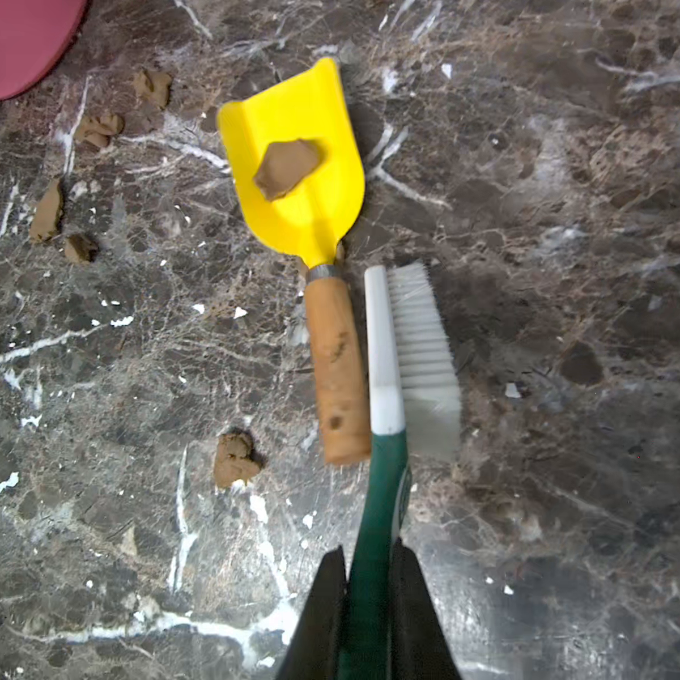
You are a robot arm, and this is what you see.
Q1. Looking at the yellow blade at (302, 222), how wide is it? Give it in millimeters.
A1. Roughly 68 mm.

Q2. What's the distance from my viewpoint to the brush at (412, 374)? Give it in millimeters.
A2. Roughly 123 mm.

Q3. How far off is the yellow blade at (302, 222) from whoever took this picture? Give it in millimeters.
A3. Roughly 202 mm.

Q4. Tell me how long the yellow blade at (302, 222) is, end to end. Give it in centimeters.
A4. Roughly 9.6 cm.

